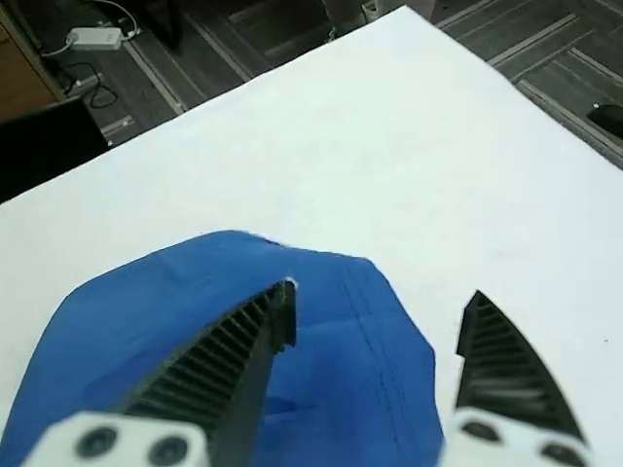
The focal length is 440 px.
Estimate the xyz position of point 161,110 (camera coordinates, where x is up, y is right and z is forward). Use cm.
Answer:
(39.4, -51.0, 140.5)

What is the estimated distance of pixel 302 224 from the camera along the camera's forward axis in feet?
0.995

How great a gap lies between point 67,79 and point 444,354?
65.28 inches

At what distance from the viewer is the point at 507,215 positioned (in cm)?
30.0

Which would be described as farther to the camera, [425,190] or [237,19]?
[237,19]

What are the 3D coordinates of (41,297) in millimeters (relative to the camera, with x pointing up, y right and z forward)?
(-41, -181, 285)

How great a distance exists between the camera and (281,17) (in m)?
1.595

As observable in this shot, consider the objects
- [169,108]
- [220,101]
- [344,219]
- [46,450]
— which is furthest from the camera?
[169,108]

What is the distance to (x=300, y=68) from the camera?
375 mm

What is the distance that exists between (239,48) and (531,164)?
1.414m

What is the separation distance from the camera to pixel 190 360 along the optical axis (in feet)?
0.315

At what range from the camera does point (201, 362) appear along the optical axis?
97mm

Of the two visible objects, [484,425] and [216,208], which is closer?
[484,425]

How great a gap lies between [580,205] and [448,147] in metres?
0.098

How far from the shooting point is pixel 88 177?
329 millimetres

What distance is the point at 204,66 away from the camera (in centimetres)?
149.1

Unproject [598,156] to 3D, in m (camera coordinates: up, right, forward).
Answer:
(0.056, 0.202, 0.320)

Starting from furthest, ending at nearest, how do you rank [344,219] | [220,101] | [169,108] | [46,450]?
[169,108] → [220,101] → [344,219] → [46,450]

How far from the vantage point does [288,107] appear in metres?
0.355

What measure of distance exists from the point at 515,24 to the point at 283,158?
1.579 meters

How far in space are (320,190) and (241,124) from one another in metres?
0.090

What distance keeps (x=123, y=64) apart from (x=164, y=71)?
15.9cm

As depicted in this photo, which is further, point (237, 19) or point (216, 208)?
point (237, 19)
